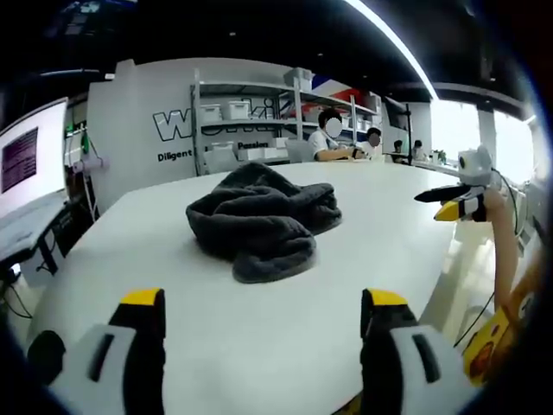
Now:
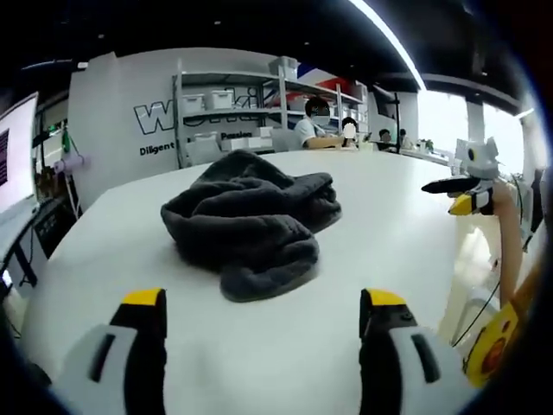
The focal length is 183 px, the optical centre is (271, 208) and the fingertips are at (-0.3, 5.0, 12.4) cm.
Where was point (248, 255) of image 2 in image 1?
[257, 247]
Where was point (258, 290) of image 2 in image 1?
[263, 274]
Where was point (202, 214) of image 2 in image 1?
[221, 213]
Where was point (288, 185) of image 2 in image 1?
[294, 193]
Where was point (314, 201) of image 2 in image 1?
[315, 208]
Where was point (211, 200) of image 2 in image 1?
[228, 202]
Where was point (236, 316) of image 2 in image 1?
[243, 297]
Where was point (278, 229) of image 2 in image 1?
[281, 227]
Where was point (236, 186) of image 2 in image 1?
[249, 192]
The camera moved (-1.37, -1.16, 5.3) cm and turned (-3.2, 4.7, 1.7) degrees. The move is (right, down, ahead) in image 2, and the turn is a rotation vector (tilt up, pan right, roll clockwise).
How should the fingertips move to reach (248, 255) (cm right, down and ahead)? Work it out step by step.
In image 1: (257, 247)
Lens distortion: small
Without the rotation = (257, 247) rotated by (3.2, -4.7, -1.7) degrees = (243, 237)
Disparity in y = 237 − 255 = -18 px
Pixels from centre = 237 − 208 = 29 px
Depth = (focal length × move down − pixels from centre × move ahead) ÷ disparity = (183 × (-1.16) − 29 × 5.3) ÷ (-18) = (-212.28 − 153.7) ÷ (-18) = -365.98 ÷ (-18) = 20.3 cm
Right of the camera ≈ -2.7 cm
Down from the camera ≈ 5.3 cm
From the fingertips = (right, down, depth) − fingertips = (-2.7, 5.3, 20.3) − (-0.3, 5.0, 12.4) = (-2.4, 0.3, 7.9) cm
If I closed now, would that point be between the fingertips? no
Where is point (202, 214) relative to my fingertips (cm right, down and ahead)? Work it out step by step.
In image 1: (221, 213)
Lens distortion: small
Without the rotation = (221, 213) rotated by (3.2, -4.7, -1.7) degrees = (204, 205)
Disparity in y = 205 − 214 = -9 px, too small to triangulate
Estimated depth ≈ 23.4 cm
Right of the camera ≈ -9.3 cm
Down from the camera ≈ 0.8 cm
From the fingertips = (right, down, depth) − fingertips = (-9.3, 0.8, 23.4) − (-0.3, 5.0, 12.4) = (-9.0, -4.2, 11.0) cm
If I closed now, would that point be between the fingertips? no
